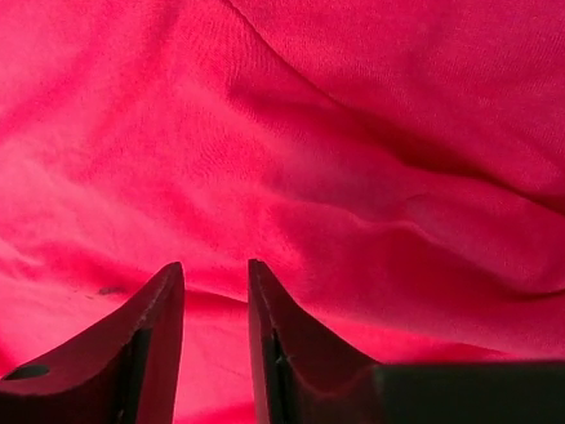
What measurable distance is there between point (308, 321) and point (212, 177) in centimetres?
8.7

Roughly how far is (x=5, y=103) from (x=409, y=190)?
152 mm

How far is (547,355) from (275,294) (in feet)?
0.300

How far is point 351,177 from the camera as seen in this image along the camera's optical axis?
15.3 centimetres

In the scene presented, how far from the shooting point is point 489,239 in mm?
147

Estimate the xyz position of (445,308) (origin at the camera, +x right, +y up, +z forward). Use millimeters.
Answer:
(49, -29, 160)

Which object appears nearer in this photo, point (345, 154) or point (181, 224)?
point (345, 154)

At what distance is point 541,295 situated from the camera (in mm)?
154

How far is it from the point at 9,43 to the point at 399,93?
0.439 ft

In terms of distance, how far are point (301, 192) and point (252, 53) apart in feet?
0.151

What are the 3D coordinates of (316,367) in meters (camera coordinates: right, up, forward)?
(0.005, -0.022, 0.074)

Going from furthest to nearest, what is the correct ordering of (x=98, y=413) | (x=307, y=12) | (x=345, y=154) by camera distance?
(x=345, y=154)
(x=307, y=12)
(x=98, y=413)

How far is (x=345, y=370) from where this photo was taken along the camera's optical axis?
7.3 centimetres

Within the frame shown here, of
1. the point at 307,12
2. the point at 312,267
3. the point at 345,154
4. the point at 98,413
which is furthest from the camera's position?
the point at 312,267

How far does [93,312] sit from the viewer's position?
0.247 meters

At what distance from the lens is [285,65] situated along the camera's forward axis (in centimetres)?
14.4

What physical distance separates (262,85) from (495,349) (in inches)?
4.17

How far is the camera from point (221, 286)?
20.0 cm

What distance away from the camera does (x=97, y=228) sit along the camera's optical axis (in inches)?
8.28

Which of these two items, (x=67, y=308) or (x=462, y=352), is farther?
(x=67, y=308)

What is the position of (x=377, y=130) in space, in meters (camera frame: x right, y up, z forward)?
(0.026, 0.023, 0.147)

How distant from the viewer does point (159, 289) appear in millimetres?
114
